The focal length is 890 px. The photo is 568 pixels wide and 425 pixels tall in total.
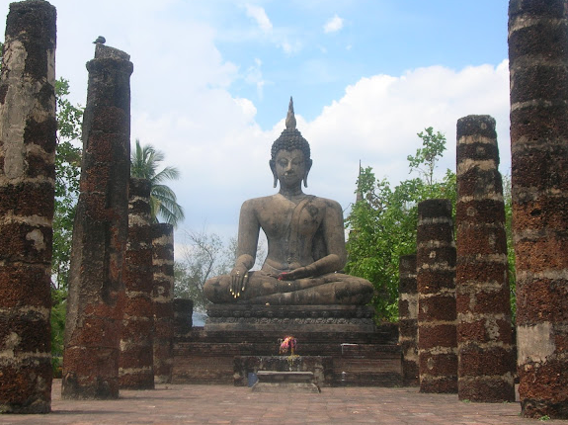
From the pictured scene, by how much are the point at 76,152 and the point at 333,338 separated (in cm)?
974

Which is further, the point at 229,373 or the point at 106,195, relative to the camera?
the point at 229,373

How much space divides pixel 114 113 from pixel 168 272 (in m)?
8.49

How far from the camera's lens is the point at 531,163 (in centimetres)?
994

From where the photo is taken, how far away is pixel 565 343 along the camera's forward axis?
373 inches

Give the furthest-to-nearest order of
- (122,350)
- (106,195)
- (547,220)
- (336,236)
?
(336,236), (122,350), (106,195), (547,220)

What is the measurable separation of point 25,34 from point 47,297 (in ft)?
10.0

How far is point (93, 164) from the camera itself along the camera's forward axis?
41.0 feet

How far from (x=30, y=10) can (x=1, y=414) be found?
459 centimetres

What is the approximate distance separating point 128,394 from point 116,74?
4903 mm

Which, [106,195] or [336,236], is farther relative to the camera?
[336,236]

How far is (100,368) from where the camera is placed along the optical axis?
471 inches

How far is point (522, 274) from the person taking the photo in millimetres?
9828

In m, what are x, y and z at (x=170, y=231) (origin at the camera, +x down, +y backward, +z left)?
(0.45, -21.03, 2.68)

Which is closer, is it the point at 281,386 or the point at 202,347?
the point at 281,386

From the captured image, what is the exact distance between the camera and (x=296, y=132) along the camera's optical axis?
2244 centimetres

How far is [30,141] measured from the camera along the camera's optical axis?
10.1 m

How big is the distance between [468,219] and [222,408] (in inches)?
189

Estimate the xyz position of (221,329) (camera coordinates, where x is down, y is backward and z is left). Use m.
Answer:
(2.54, -19.35, 1.35)

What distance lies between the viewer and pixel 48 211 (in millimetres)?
10100

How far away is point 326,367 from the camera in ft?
55.4

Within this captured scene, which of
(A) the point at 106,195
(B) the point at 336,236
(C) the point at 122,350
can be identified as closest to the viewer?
(A) the point at 106,195

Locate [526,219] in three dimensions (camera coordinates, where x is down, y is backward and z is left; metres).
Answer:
(0.08, -9.83, -2.66)
